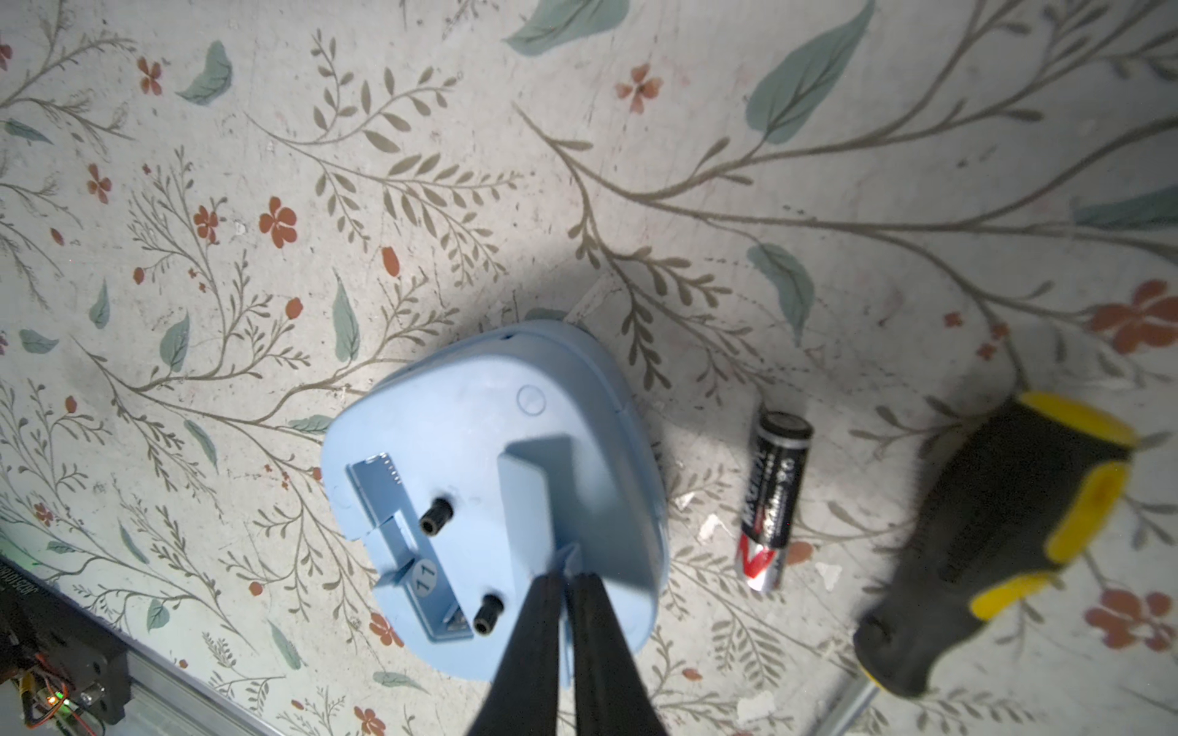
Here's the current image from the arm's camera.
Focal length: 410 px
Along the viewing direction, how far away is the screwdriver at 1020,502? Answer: The screwdriver at 1020,502 is at a depth of 8.8 centimeters.
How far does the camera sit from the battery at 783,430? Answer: Relative to the camera, the battery at 783,430 sits at a depth of 10.9 centimeters.
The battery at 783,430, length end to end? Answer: The longest measurement of the battery at 783,430 is around 4.9 centimeters.
